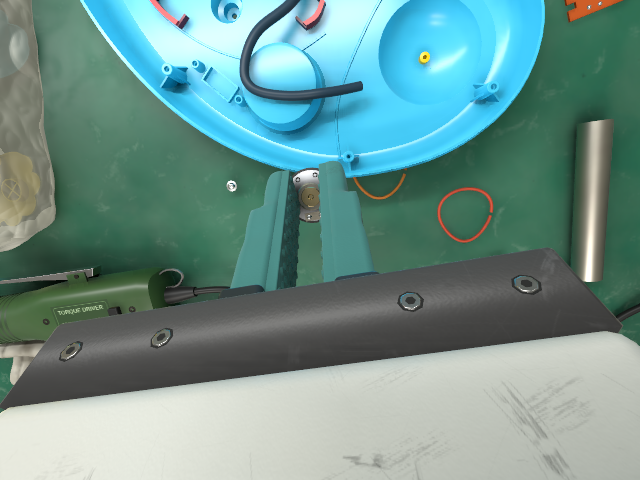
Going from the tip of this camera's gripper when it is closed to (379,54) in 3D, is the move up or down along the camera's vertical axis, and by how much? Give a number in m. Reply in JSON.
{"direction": "up", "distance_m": 0.083}

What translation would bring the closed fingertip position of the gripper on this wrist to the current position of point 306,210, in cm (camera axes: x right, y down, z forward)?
(-0.1, 1.1, 0.6)

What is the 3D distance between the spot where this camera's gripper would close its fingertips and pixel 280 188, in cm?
2.2

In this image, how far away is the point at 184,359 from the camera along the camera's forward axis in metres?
0.060

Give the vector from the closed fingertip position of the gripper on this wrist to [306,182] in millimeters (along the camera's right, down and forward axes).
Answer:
(-1, -2, 3)

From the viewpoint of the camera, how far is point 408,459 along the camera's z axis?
0.040m

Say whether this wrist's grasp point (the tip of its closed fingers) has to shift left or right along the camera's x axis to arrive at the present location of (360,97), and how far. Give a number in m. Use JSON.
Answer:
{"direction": "right", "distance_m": 0.030}

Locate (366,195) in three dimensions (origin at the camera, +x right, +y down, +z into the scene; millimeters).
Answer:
(32, -31, 220)

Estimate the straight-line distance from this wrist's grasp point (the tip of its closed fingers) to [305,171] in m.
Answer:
0.008

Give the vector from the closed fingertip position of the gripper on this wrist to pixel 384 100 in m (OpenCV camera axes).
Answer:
(0.044, -0.057, 0.040)

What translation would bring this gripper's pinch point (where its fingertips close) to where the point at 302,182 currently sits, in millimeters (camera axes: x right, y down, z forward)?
(-3, -2, 3)

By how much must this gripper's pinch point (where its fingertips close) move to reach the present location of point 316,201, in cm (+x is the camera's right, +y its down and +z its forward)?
(0.4, 0.8, 0.1)

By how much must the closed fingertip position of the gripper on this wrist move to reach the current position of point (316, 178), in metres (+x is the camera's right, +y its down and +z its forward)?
(0.004, -0.004, 0.002)

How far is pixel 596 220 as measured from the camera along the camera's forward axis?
19.8cm

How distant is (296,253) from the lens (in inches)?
4.96

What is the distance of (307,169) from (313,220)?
0.025 metres

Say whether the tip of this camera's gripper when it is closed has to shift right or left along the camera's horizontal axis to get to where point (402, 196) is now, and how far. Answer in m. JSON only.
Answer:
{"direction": "right", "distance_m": 0.062}

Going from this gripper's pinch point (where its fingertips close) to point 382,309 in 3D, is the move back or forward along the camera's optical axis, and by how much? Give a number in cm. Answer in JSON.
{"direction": "back", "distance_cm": 9.1}
